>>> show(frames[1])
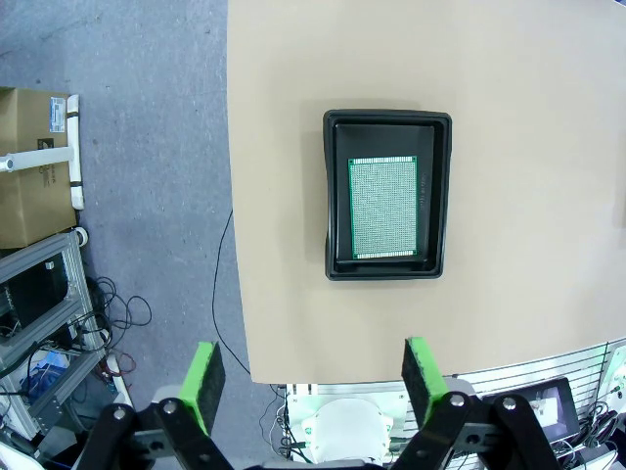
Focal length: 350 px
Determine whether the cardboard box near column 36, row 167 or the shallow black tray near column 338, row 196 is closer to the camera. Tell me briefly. Closer: the shallow black tray
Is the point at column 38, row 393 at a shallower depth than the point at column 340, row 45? No.
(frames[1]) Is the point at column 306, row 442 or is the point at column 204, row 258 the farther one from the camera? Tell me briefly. Farther: the point at column 204, row 258
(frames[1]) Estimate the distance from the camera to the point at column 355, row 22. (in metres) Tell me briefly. Estimated at 0.349 metres.
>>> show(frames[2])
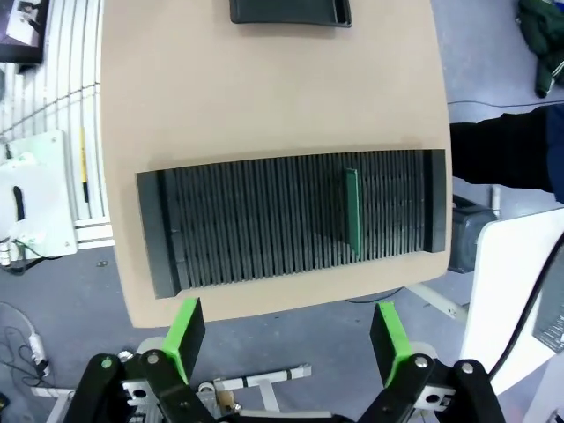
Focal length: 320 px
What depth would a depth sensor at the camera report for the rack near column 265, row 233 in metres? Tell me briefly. I'd estimate 0.458 metres.
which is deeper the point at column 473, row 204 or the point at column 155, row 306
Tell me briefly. That's the point at column 473, row 204.
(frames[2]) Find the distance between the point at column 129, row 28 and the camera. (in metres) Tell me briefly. Close to 0.382 metres.
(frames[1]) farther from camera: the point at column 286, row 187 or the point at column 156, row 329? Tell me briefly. the point at column 156, row 329
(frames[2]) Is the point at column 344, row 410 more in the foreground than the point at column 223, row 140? No.
